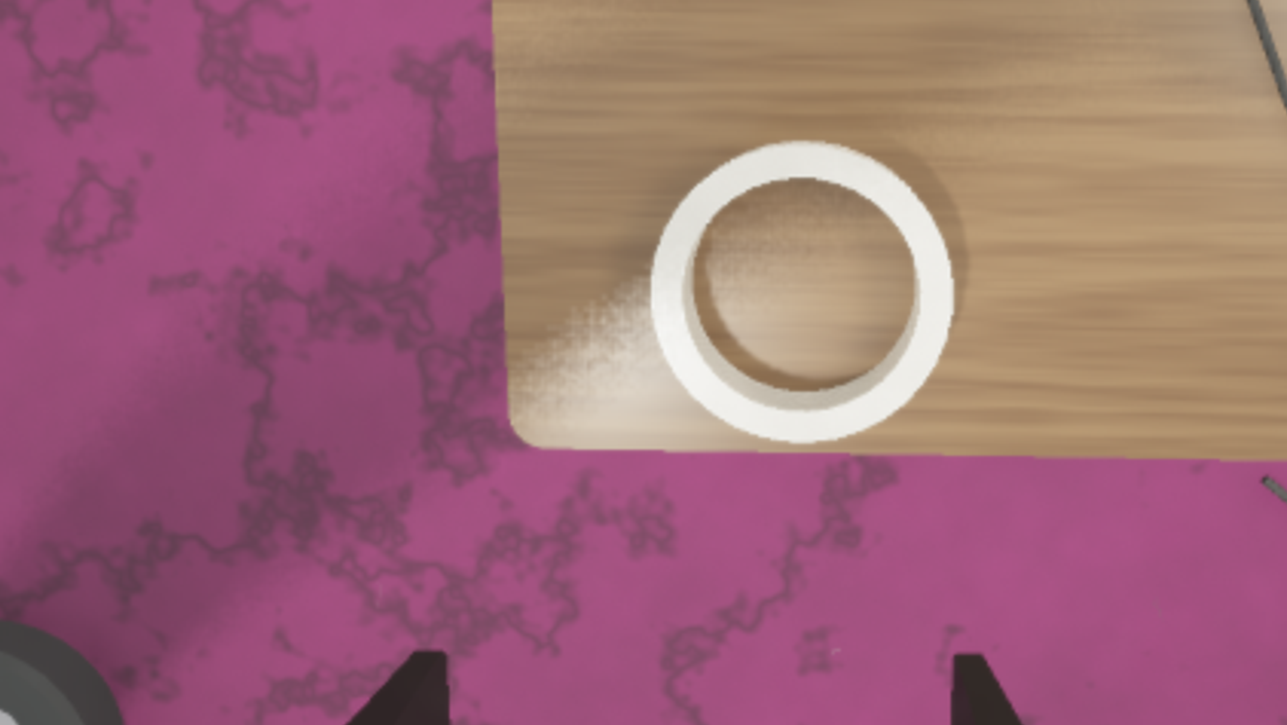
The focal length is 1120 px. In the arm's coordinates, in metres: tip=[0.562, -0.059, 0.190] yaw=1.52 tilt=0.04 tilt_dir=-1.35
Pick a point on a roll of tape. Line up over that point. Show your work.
Roll of tape: at (778, 402)
Where the gripper would land: (794, 284)
Gap right in the image ≈ -0.004 m
Gap up in the image ≈ -0.036 m
Image right, in the arm's axes = (cos(yaw), sin(yaw)) = (cos(1.52), sin(1.52)) = (0.051, 0.999)
Image up, in the arm's axes = (-sin(yaw), cos(yaw)) = (-0.999, 0.051)
Move = gap right × image right + gap up × image up = -0.004 × (0.051, 0.999) + (-0.036) × (-0.999, 0.051) = (0.036, -0.006) m
New position = tip + move = (0.562, -0.059) + (0.036, -0.006) = (0.598, -0.065) m
Length of the move = √(0.036² + (-0.006)²) = 0.036 m
Lined up already (within 0.02 m)? 0.036 ≥ 0.02, so no
